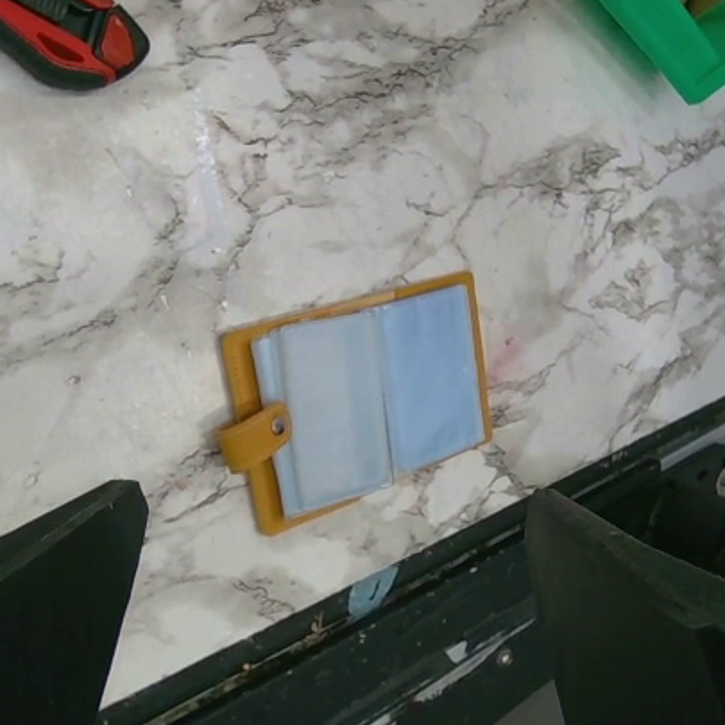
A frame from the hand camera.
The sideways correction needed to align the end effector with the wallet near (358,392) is 0.3 in to the right.
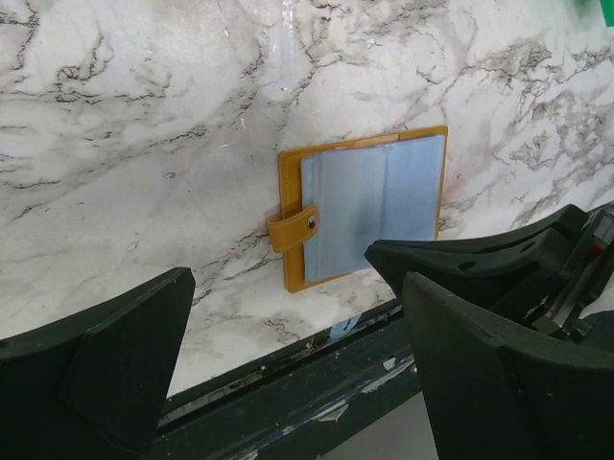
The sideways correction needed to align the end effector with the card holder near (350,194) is 1.4 in to the right.
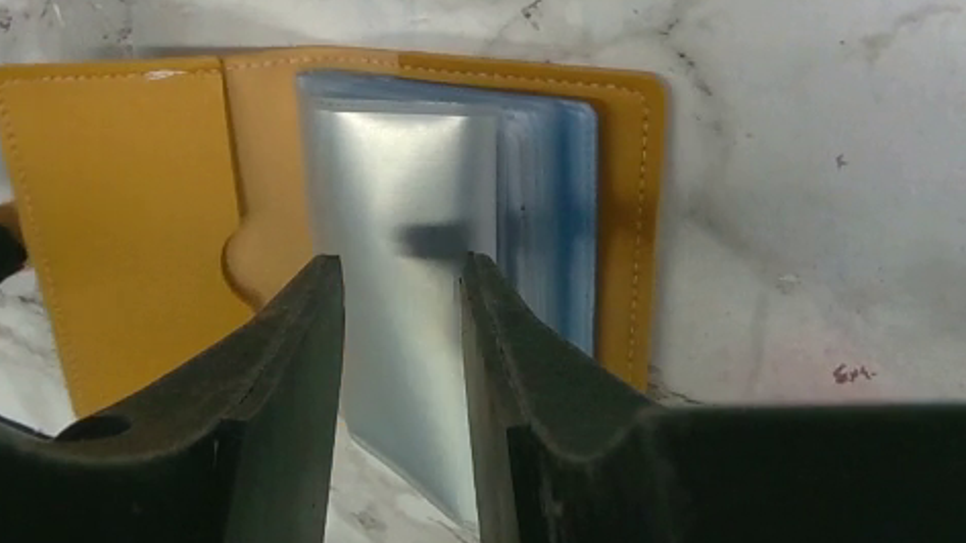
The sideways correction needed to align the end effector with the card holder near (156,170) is 2.4 in to the left.
